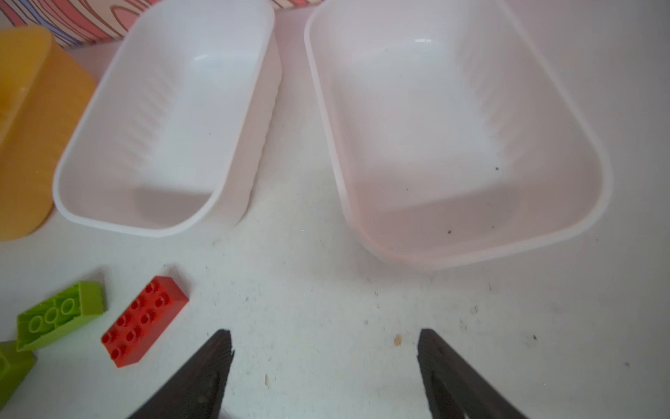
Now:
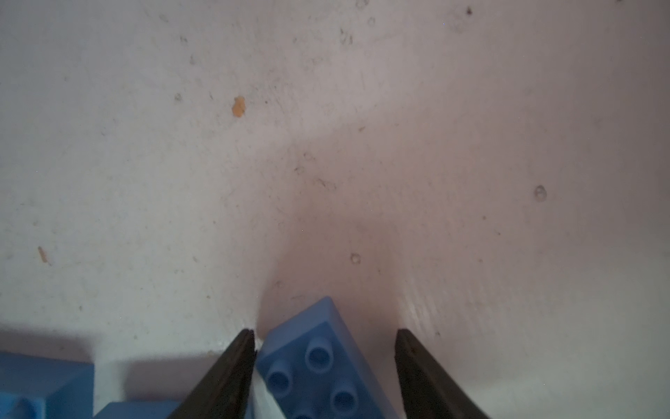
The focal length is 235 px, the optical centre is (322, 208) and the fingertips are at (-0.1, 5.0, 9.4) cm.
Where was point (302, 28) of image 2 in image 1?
[439, 311]
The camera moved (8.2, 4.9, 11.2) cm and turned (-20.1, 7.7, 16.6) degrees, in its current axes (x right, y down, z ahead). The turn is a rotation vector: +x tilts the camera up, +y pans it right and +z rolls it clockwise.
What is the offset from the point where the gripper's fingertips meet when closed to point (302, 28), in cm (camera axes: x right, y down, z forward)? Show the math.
In image 1: (439, 311)
Lens distortion: small, but non-square pixels can throw off triangulation
Depth ≈ 9.4 cm
Right of the camera ≈ -0.8 cm
Down from the camera ≈ -6.8 cm
Offset = (right, down, depth) - fingertips = (-0.8, -6.8, 9.4) - (-0.1, 5.0, 9.4) = (-0.7, -11.8, 0.0) cm
Would closing now pinch that exact spot? no
